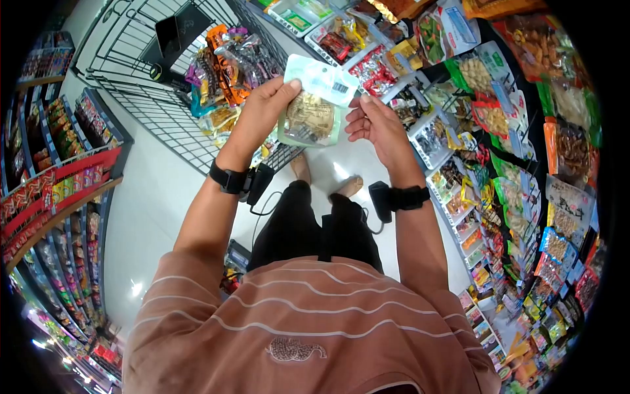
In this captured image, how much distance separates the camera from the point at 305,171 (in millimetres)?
1156

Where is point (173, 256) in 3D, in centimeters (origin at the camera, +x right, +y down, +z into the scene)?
(-17.1, 8.1, 21.6)

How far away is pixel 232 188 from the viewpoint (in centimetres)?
29.9

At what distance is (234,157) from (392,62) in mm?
718

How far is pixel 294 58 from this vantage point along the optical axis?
9.72 inches

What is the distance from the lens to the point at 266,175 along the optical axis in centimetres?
32.4

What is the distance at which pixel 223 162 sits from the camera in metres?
0.275

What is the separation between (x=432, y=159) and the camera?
3.253 feet

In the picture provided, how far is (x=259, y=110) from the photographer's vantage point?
0.261 m

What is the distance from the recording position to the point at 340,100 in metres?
0.276

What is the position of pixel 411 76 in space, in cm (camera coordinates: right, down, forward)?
(55.0, -59.8, 78.8)

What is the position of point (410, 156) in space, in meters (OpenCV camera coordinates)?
(0.170, -0.060, 0.284)

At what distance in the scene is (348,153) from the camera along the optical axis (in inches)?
47.61

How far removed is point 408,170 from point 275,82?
0.245 m
